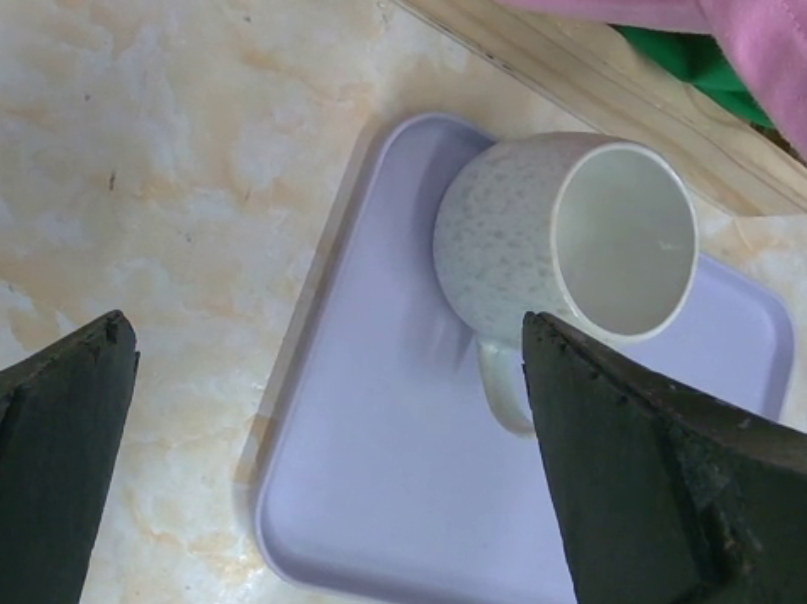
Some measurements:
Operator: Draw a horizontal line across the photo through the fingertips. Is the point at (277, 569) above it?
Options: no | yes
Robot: no
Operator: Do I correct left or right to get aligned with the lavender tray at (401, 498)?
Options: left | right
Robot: right
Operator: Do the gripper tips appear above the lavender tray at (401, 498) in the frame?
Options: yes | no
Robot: yes
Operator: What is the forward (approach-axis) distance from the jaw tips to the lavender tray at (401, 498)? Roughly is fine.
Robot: 1 in.
